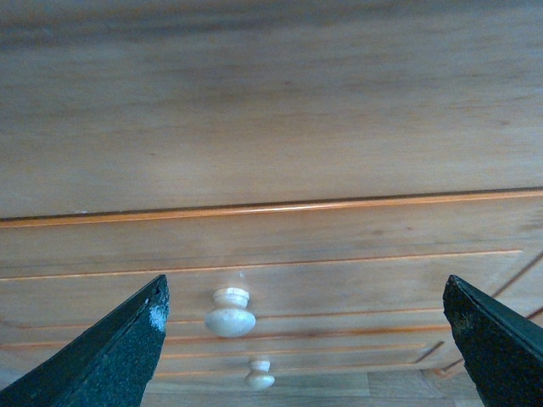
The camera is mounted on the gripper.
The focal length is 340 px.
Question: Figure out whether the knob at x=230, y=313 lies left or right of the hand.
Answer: left

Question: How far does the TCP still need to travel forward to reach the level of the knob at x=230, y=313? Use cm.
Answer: approximately 4 centimetres

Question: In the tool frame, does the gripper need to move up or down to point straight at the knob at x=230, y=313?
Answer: down

